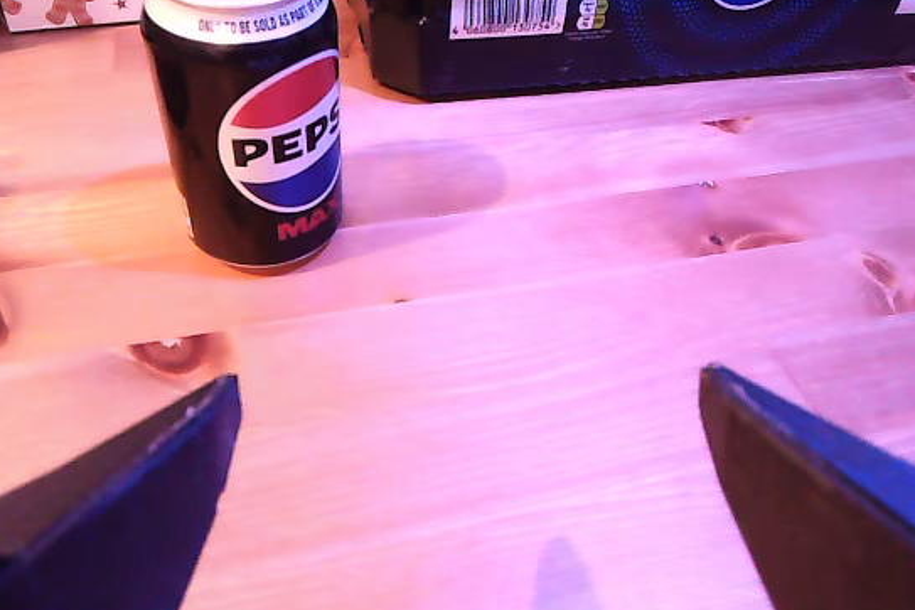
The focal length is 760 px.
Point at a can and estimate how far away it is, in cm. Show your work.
Location: (240, 14)
Endpoints: (160, 103), (340, 97)
Size in pixels = √((340 − 160)² + (103 − 97)²) = 180 px
Actual size ≈ 6.0 cm
Depth = focal length × actual size ÷ size in pixels = 760 × 6.0 ÷ 180 = 25.3 cm
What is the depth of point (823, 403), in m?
0.28
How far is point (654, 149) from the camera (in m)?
0.39
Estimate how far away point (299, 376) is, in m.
0.27
